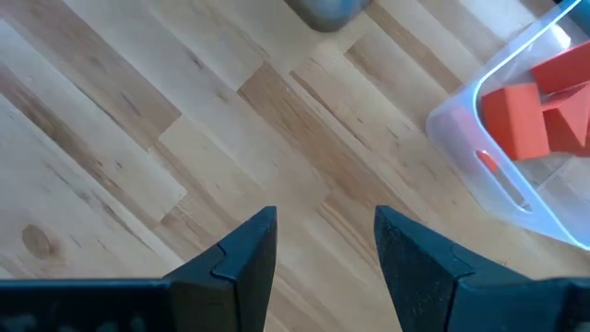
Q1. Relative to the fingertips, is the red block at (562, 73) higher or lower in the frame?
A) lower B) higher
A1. B

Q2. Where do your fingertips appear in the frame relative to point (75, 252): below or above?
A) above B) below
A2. A

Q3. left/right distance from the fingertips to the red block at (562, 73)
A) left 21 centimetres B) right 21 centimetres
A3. B

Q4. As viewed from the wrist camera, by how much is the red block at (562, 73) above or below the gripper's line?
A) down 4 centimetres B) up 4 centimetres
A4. B

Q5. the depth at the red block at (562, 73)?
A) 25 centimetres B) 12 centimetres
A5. A

